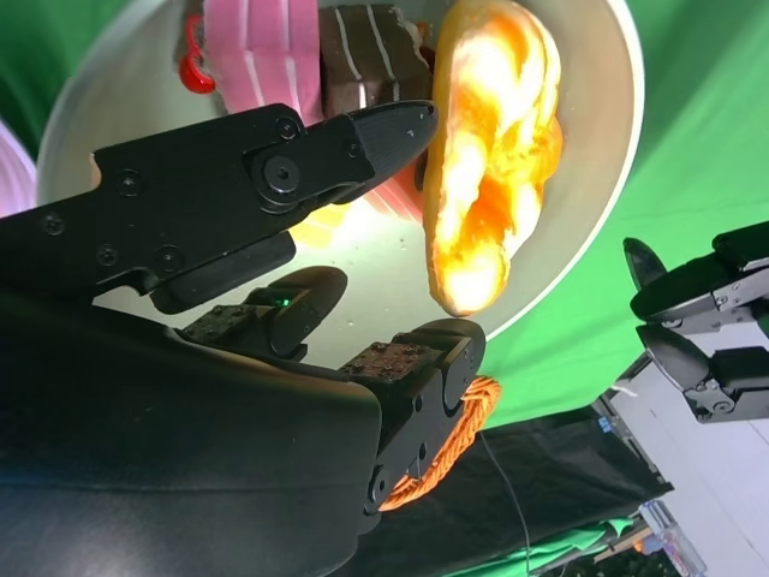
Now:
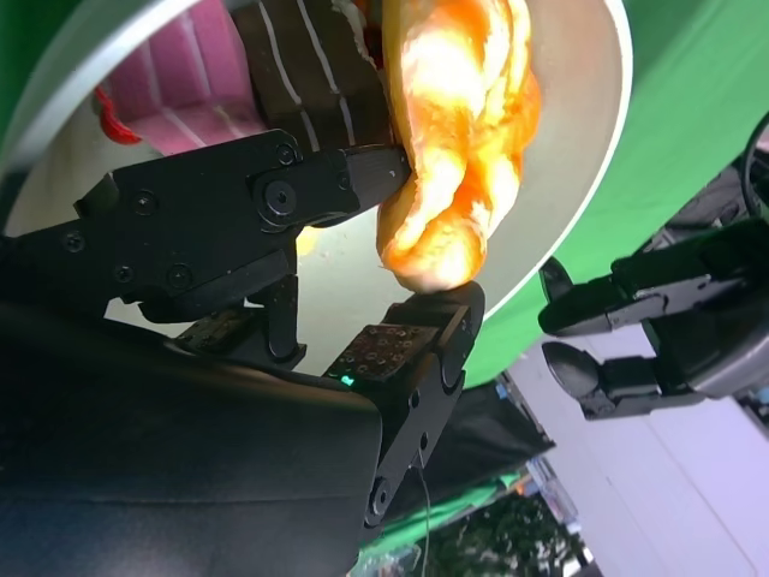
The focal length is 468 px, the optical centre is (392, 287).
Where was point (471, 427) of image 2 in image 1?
[572, 462]
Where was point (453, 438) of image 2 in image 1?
[552, 473]
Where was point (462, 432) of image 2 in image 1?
[561, 466]
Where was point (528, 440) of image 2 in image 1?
[640, 481]
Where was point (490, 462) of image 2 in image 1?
[595, 501]
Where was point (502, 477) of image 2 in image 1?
[612, 521]
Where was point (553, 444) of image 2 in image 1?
[670, 487]
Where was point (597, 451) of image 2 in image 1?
[731, 505]
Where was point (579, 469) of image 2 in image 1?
[710, 525]
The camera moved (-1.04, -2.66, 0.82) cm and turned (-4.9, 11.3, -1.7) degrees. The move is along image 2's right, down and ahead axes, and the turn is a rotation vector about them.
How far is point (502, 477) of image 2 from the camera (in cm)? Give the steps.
Match in image 1: (612, 521)
Lens distortion: small
With the camera's turn undone = (612, 521) rotated by (4.9, -11.3, 1.7) degrees = (496, 464)
Parallax in y = 464 - 477 = -13 px
Pixels from centre = 464 - 287 = 177 px
Depth = (focal length × move down - pixels from centre × move ahead) / parallax = (468 × (-2.66) - 177 × 0.82) / (-13) = (-1244.88 - 145.14) / (-13) = -1390.02 / (-13) = 106.9 cm
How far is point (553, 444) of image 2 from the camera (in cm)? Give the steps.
Match in image 1: (670, 487)
Lens distortion: small
With the camera's turn undone = (670, 487) rotated by (4.9, -11.3, 1.7) degrees = (546, 432)
Parallax in y = 432 - 444 = -12 px
Pixels from centre = 432 - 287 = 145 px
Depth = (focal length × move down - pixels from centre × move ahead) / parallax = (468 × (-2.66) - 145 × 0.82) / (-12) = (-1244.88 - 118.9) / (-12) = -1363.78 / (-12) = 113.6 cm
